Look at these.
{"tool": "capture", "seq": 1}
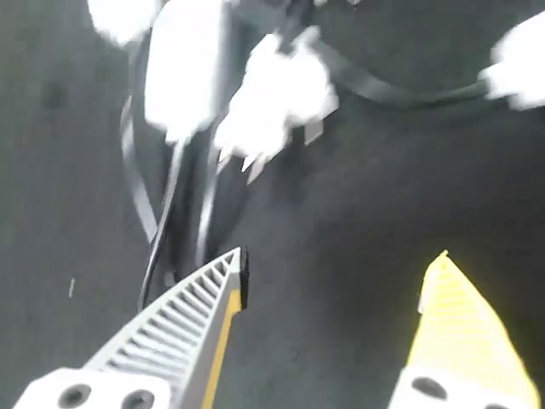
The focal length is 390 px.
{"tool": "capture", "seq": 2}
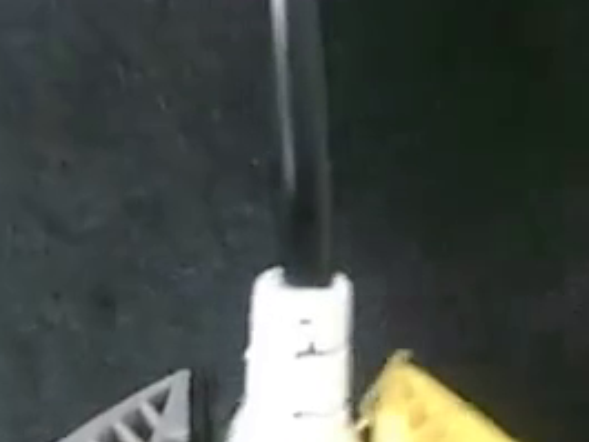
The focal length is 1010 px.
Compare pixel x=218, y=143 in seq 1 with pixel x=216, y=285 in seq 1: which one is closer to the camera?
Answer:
pixel x=216, y=285 in seq 1
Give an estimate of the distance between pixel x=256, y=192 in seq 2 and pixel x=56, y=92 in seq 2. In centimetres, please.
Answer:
3.4
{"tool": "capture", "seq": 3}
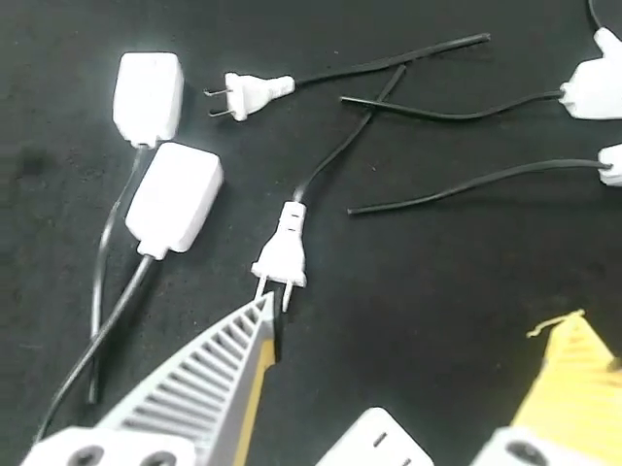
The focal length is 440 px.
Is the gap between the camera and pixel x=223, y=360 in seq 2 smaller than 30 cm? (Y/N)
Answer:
Y.
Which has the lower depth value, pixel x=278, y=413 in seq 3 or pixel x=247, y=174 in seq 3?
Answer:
pixel x=278, y=413 in seq 3
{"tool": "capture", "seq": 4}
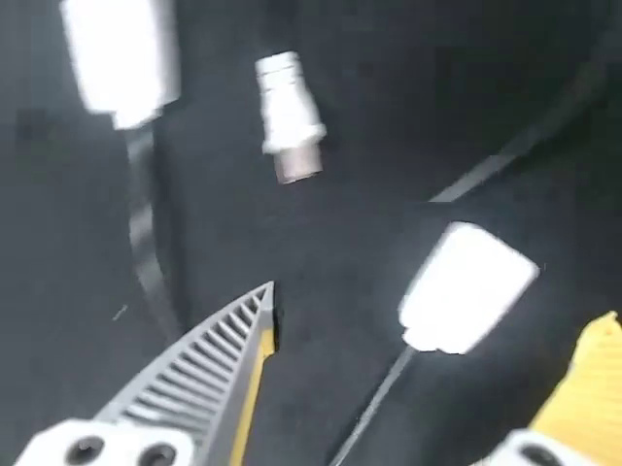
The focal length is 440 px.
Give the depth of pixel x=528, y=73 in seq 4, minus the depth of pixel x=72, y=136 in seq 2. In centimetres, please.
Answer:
2.7
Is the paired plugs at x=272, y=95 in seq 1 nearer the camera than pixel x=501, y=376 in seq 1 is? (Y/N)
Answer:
N.
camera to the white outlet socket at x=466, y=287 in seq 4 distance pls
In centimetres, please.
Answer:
19.1
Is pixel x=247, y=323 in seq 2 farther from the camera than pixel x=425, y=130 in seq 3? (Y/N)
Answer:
N.
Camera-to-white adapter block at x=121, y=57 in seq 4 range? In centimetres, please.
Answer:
19.9
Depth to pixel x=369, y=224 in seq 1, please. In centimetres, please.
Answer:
16.2
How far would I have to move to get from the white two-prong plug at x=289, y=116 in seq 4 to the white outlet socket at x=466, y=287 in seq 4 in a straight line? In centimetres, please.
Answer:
10.7
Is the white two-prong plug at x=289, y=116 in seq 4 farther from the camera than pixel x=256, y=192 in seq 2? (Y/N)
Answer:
Y.
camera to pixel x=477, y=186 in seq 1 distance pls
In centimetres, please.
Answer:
15.2
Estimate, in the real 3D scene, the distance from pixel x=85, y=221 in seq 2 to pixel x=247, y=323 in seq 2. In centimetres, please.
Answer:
3.1
